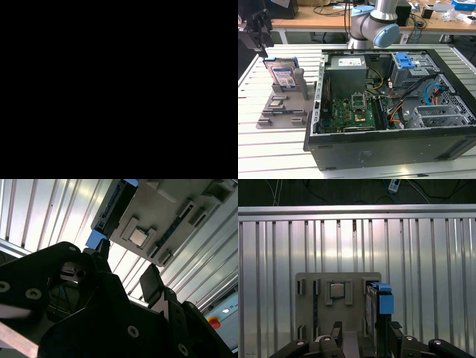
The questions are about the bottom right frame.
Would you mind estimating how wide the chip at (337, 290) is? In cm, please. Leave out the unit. 3.3
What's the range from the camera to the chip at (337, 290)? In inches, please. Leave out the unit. 13.7
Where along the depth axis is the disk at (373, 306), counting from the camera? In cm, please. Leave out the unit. 23.0
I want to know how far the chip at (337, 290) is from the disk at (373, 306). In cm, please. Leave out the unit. 13.6
